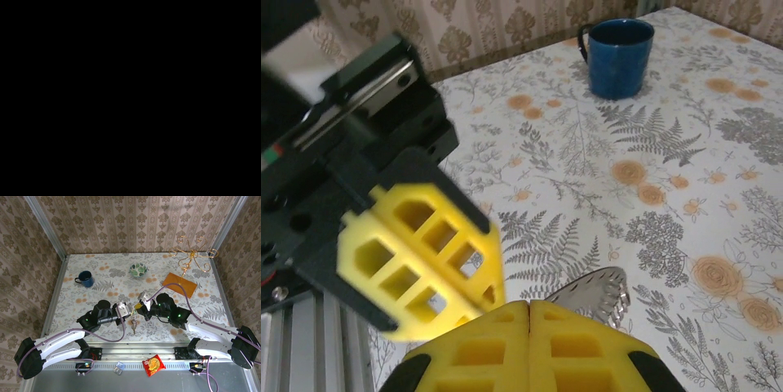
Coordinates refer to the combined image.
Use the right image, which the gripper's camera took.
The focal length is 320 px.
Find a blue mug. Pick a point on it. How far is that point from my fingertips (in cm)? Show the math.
Where the fingertips would meet: pixel (528, 317), depth: about 9.3 cm
Blue mug: pixel (617, 57), depth: about 42.4 cm
Forward = object depth - fingertip depth = 42.4 - 9.3 = 33.1 cm
Right of the fingertips: about 12.4 cm
Down from the fingertips: about -22.0 cm
Straight-line distance = sqrt(forward^2 + right^2 + down^2) = sqrt(33.1^2 + 12.4^2 + (-22.0)^2) = 41.6 cm
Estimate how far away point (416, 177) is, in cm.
10.3
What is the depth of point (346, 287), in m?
0.10
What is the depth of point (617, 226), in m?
0.33
